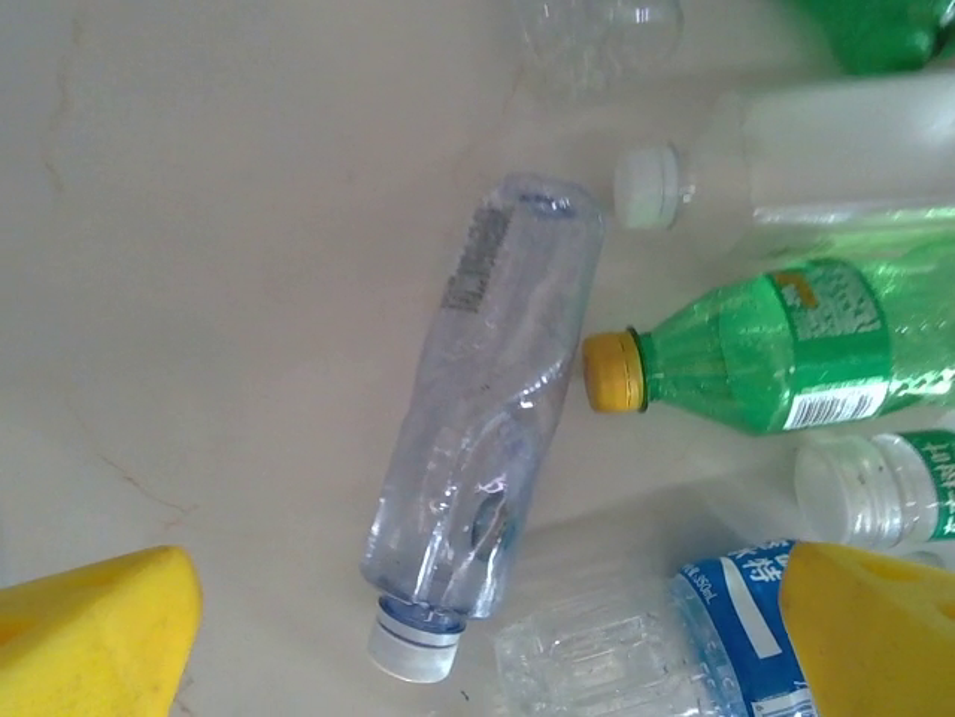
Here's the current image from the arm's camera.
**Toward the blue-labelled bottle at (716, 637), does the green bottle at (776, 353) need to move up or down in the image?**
down

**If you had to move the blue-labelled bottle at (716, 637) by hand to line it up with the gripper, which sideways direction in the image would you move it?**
left

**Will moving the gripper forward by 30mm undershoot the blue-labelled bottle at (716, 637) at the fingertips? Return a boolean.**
true

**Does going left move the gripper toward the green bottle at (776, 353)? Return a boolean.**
false

